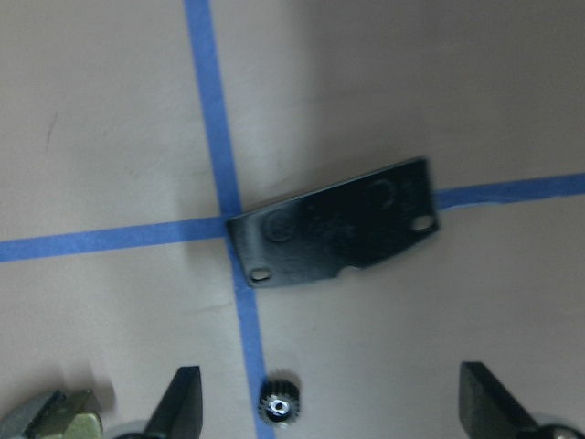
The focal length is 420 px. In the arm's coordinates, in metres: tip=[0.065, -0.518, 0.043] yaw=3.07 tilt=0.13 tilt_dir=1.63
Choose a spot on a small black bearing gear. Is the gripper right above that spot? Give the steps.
Small black bearing gear: pixel (279, 406)
Spot straight below the gripper: (319, 314)
Offset right in the picture ~ -0.021 m
Offset up in the picture ~ -0.048 m
Picture right, in the arm's axes = (cos(yaw), sin(yaw)) = (cos(3.07), sin(3.07)) = (-0.997, 0.072)
Picture up, in the arm's axes = (-sin(yaw), cos(yaw)) = (-0.072, -0.997)
Move = offset right * picture right + offset up * picture up = -0.021 * (-0.997, 0.072) + (-0.048) * (-0.072, -0.997) = (0.024, 0.046) m
Goal = tip + move = (0.065, -0.518) + (0.024, 0.046) = (0.089, -0.472) m
Distance to move = sqrt(0.024**2 + 0.046**2) = 0.052 m
Lined up (within 0.02 m)? 0.052 >= 0.02, so no
